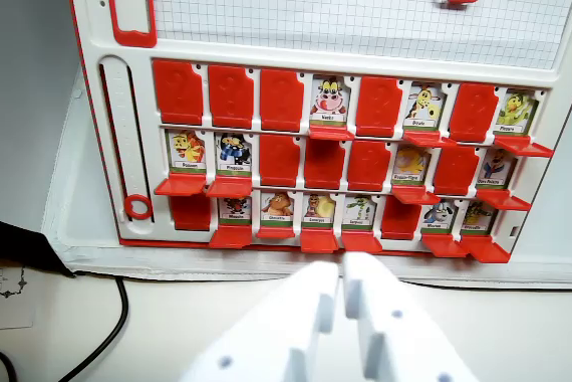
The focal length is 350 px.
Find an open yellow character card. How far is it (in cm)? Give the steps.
Location: (423, 106)
Edge pixels: (407, 105), (442, 111)
Size in pixels = √((442 - 407)² + (111 - 105)²) = 36 px
Actual size ≈ 2.5 cm
Distance = focal length × actual size / size in pixels = 350 × 2.5 / 36 = 24.3 cm
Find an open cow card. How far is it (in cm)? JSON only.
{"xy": [328, 102], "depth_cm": 23.0}
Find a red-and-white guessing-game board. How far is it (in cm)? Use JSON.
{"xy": [126, 151], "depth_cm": 23.3}
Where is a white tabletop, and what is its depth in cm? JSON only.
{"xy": [543, 343], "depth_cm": 29.2}
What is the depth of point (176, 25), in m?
0.200
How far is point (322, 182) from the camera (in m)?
0.248
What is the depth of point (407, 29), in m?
0.207
